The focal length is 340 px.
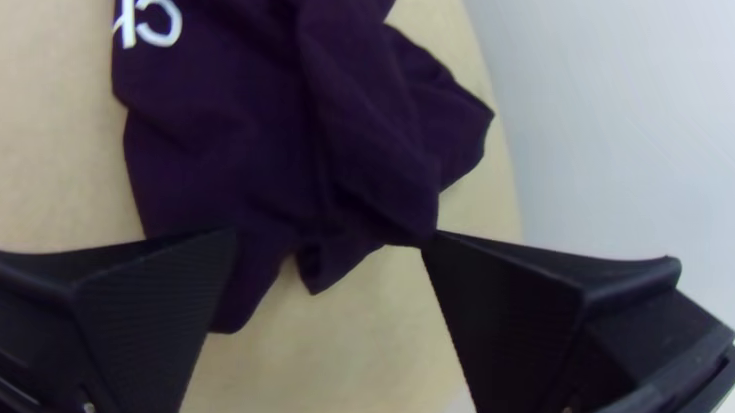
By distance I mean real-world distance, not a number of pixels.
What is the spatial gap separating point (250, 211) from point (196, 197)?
0.025 metres

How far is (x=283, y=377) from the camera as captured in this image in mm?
201

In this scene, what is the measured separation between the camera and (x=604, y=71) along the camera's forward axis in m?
0.379

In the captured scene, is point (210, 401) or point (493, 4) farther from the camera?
point (493, 4)

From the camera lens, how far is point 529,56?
17.47 inches

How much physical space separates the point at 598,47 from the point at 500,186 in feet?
0.827

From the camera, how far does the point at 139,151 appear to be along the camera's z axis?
11.9 centimetres

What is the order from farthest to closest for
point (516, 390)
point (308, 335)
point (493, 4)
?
point (493, 4) → point (308, 335) → point (516, 390)

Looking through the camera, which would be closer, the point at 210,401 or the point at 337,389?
the point at 210,401

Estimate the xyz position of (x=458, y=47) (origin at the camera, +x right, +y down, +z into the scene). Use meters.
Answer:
(0.106, -0.173, 0.345)

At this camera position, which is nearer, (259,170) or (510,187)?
(259,170)

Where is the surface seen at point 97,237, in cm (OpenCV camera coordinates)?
(-12.5, 2.1, 12.5)

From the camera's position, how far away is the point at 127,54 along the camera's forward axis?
0.332ft

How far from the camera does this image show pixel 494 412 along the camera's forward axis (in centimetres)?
7.5

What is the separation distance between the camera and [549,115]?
47.0 cm

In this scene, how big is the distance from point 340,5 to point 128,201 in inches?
5.62

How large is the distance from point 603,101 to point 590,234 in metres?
0.233

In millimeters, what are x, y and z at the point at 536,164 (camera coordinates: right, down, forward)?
(285, -60, 526)

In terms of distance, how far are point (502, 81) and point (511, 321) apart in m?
0.510

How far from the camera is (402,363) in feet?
0.936

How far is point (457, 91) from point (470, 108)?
0.056ft

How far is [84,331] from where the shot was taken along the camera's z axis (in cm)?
4.0

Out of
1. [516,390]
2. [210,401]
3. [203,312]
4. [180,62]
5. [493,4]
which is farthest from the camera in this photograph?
[493,4]
